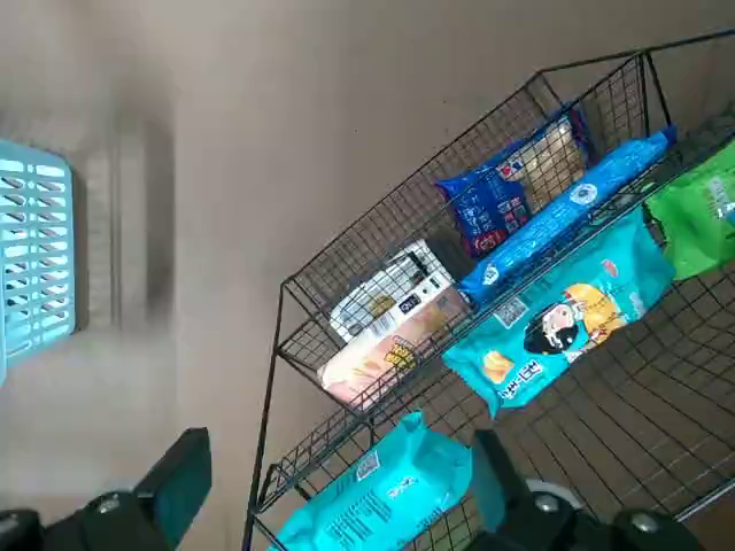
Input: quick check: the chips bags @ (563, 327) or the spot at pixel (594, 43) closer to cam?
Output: The chips bags @ (563, 327) is the nearer one.
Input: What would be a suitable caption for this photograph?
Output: A robotic gripper is positioned over a black wire rack holding assorted packaged goods.
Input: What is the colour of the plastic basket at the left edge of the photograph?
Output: The plastic basket is light blue.
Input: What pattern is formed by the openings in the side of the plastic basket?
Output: The openings form a regular grid of rounded slots arranged in rows and columns.
